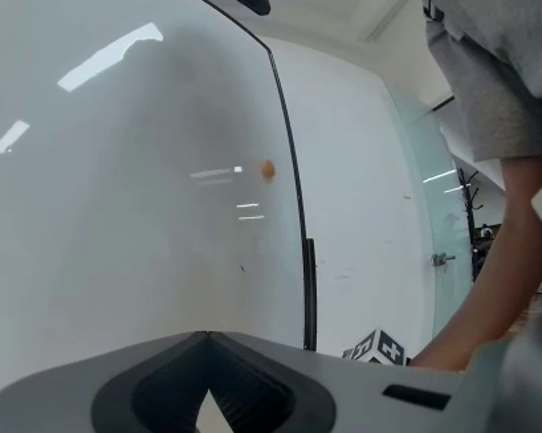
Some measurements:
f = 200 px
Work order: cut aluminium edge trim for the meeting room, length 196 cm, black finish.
I want to know how far point column 219, row 372 is from the camera. Measure in mm. 83 millimeters
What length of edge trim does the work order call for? The work order calls for a length of 196 cm.
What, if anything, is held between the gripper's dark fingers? The gripper doesn't appear to be holding anything.
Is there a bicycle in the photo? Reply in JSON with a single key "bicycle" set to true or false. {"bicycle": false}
Relative to the camera, is the board located at column 54, row 224 nearer than point column 236, row 113? yes
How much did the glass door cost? Can't tell from the photo.
